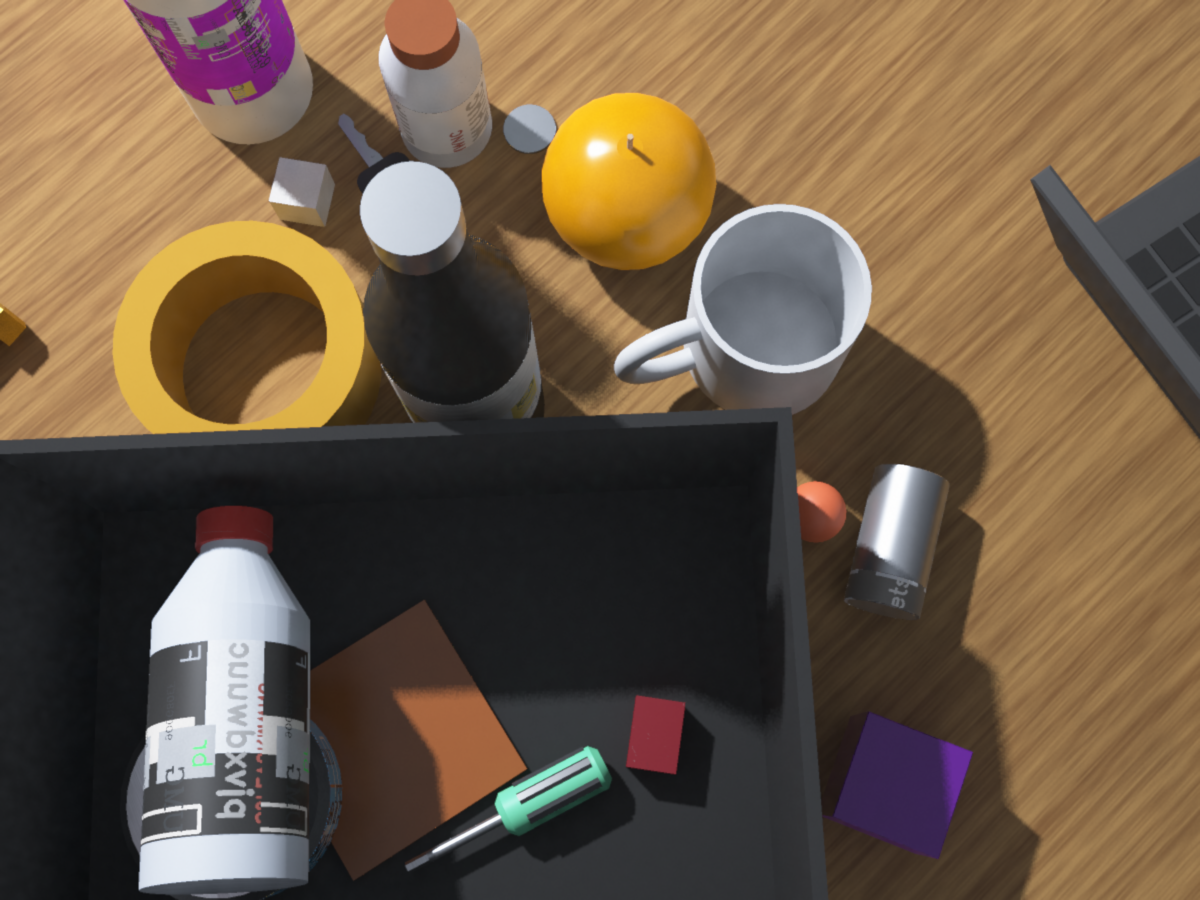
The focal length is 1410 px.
[INFO] measured depth of the coin seen at (529, 129): 675 millimeters
[INFO] the block seen at (655, 734) range from camera: 591 millimeters
[INFO] the battery seen at (897, 541) camera depth: 597 millimeters
[INFO] the mug seen at (764, 312) vs the surface at (804, 647) farther: The mug seen at (764, 312)
